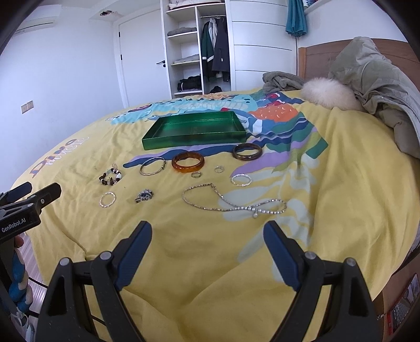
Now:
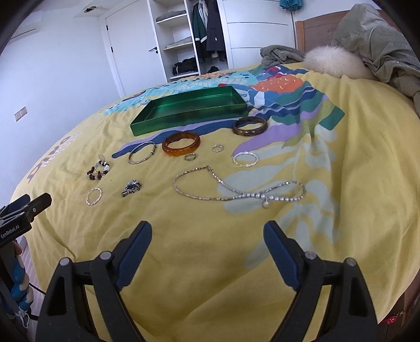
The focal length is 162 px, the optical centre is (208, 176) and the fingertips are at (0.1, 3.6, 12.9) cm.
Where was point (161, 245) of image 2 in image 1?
[172, 243]
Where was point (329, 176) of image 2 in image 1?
[308, 196]
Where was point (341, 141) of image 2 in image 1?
[322, 168]
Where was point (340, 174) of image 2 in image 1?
[317, 194]
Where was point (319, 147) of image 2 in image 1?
[303, 173]
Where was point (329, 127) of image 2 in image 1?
[314, 156]
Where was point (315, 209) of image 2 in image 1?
[293, 221]
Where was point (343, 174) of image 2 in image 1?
[319, 195]
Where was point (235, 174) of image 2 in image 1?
[233, 191]
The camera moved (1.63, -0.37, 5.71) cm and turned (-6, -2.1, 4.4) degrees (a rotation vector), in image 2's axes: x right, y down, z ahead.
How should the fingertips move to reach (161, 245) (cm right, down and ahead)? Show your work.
Match in image 1: (172, 243)
Lens distortion: small
With the camera's turn undone = (172, 243) rotated by (6, 2.1, -4.4) degrees = (184, 226)
Disparity in x = 184 - 161 = 23 px
Pixels from centre = 184 - 208 = -24 px
Depth = (focal length * move right - pixels from centre * move ahead) / disparity = (162 * 1.63 - (-24) * 5.71) / 23 = (264.06 - (-137.04)) / 23 = 401.1 / 23 = 17.4 cm
Right of the camera: about -5.5 cm
Down from the camera: about 8.2 cm
Offset = (right, down, depth) - fingertips = (-5.5, 8.2, 17.4) - (0.1, 3.6, 12.9) = (-5.6, 4.6, 4.5) cm
Between the fingers? no
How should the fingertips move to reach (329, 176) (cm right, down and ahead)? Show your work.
Match in image 1: (308, 196)
Lens distortion: too large to triangulate
Depth: about 16.6 cm
Right of the camera: about 15.8 cm
Down from the camera: about -0.1 cm
Offset = (right, down, depth) - fingertips = (15.8, -0.1, 16.6) - (0.1, 3.6, 12.9) = (15.7, -3.7, 3.7) cm
Between the fingers? no
